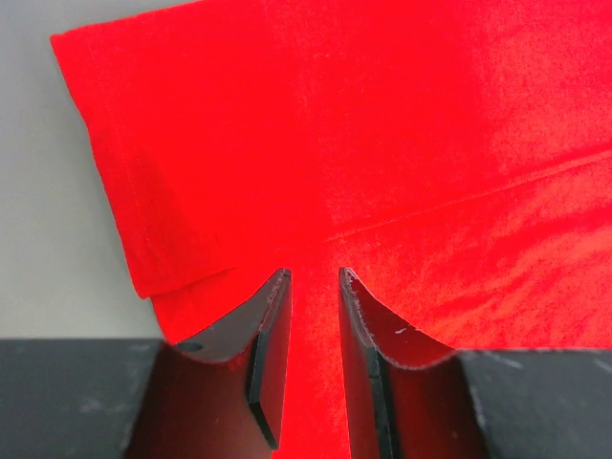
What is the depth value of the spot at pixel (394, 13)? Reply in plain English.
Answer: The distance between the lens and the spot at pixel (394, 13) is 19.7 cm.
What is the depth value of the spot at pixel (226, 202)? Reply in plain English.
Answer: The distance between the lens and the spot at pixel (226, 202) is 20.8 cm.
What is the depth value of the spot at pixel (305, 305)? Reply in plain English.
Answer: The distance between the lens and the spot at pixel (305, 305) is 22.6 cm.
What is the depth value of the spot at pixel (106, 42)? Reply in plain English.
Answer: The distance between the lens and the spot at pixel (106, 42) is 18.7 cm.
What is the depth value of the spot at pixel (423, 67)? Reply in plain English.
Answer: The distance between the lens and the spot at pixel (423, 67) is 20.4 cm.
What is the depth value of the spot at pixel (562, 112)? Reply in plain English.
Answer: The distance between the lens and the spot at pixel (562, 112) is 21.7 cm.
